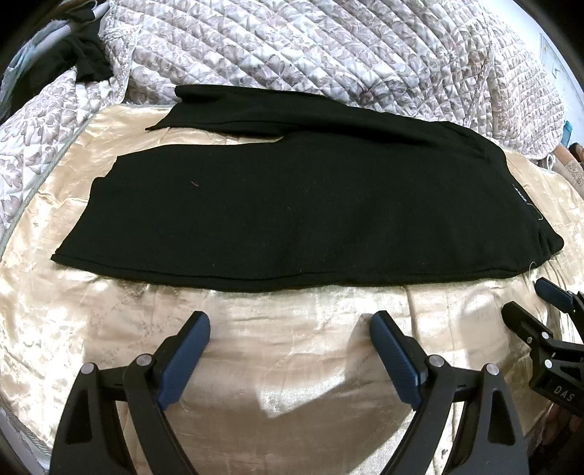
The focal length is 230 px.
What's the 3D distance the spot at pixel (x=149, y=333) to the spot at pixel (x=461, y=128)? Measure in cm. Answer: 54.2 cm
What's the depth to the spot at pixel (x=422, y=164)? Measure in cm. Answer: 20.0 cm
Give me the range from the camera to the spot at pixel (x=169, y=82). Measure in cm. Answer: 27.6 cm
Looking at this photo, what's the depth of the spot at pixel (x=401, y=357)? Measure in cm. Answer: 7.3 cm
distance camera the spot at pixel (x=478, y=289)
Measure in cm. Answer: 11.3 cm
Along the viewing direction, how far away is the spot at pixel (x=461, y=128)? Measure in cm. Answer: 29.2 cm
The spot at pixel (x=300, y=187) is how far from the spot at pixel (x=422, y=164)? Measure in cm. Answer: 14.6 cm
